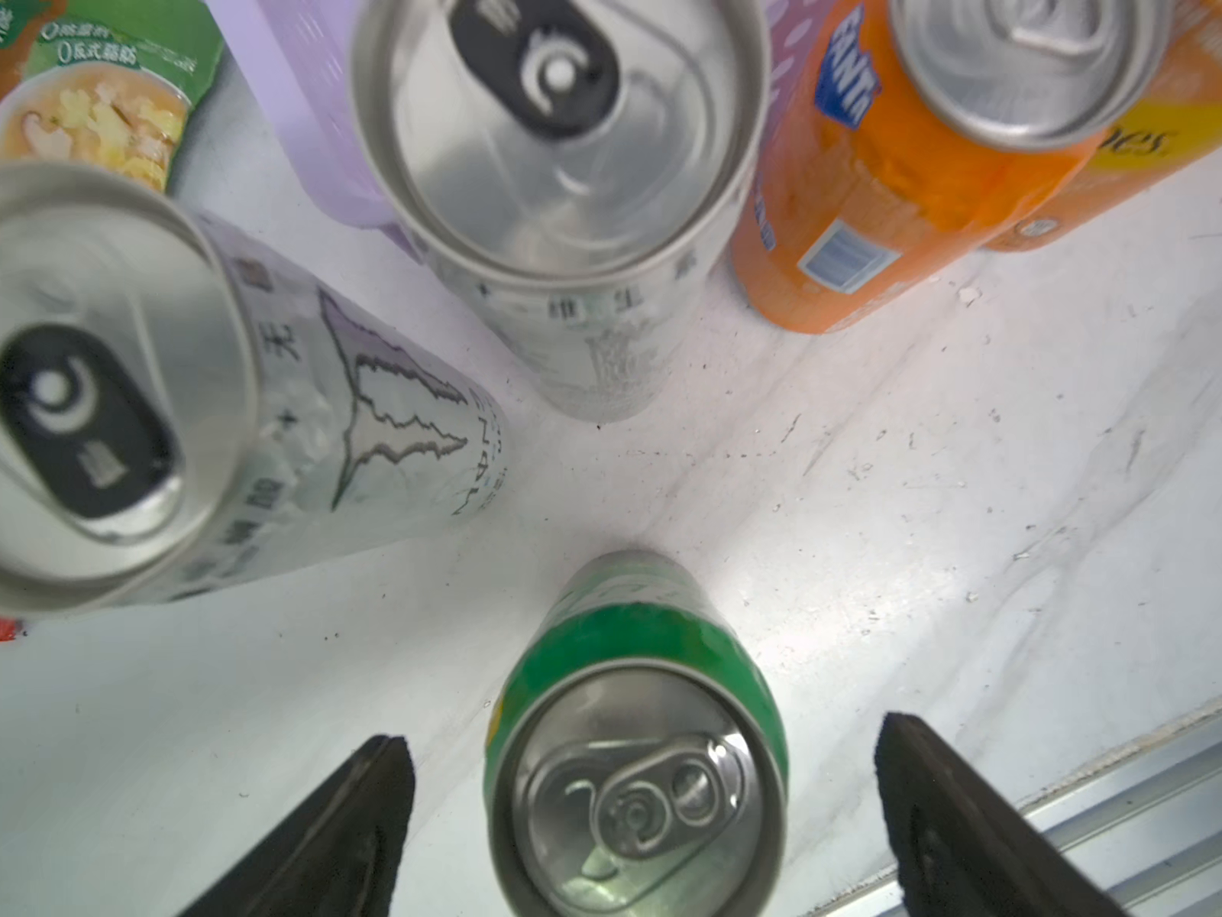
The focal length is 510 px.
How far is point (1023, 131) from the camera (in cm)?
9.4
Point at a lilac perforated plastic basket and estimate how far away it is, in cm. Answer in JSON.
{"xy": [286, 36], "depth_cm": 12.8}
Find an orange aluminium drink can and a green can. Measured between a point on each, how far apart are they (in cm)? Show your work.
Orange aluminium drink can: pixel (952, 109), depth: about 9.5 cm
Green can: pixel (637, 743), depth: about 9.6 cm
Offset across the image: about 12.4 cm
Depth offset = 9.6 - 9.5 = 0.1 cm
Distance = sqrt(offset across the image^2 + depth offset^2) = sqrt(12.4^2 + 0.1^2) = 12.4 cm
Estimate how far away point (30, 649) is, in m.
0.203
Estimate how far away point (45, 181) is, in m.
0.064
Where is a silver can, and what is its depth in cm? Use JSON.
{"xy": [560, 125], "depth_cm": 6.6}
